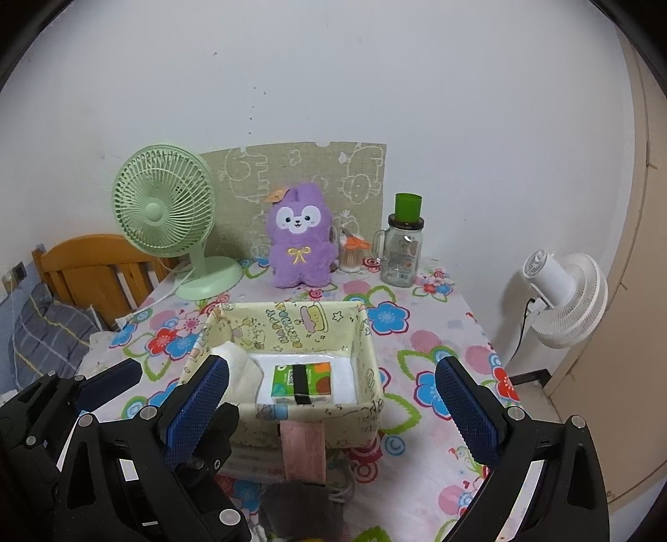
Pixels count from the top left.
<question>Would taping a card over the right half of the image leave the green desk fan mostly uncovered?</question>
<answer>Yes.</answer>
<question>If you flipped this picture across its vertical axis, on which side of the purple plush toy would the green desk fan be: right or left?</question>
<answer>Right.</answer>
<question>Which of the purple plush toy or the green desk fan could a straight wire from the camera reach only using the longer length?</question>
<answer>The purple plush toy.</answer>
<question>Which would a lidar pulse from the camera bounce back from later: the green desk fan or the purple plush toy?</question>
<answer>The purple plush toy.</answer>
